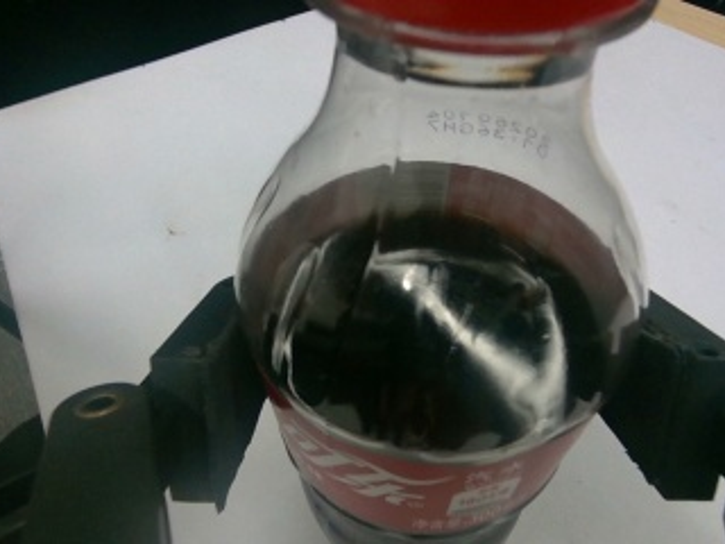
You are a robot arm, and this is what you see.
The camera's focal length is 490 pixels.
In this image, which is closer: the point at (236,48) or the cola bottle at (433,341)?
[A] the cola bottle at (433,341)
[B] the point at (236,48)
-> A
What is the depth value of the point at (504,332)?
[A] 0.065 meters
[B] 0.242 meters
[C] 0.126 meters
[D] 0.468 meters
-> A
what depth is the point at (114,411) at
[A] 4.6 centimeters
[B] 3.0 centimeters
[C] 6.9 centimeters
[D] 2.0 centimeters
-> C
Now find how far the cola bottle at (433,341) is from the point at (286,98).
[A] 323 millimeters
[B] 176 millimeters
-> A
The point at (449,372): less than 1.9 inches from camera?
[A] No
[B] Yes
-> A
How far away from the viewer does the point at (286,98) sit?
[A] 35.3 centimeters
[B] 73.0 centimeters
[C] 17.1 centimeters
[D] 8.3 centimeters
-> A
